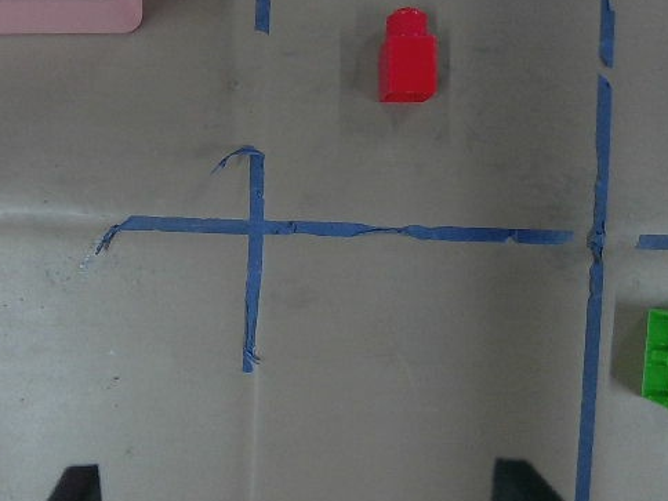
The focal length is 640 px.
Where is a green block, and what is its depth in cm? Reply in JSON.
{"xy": [664, 342], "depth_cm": 44.1}
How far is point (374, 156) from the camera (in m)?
0.445
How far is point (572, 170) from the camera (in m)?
0.444
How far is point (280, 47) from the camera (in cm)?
44.3
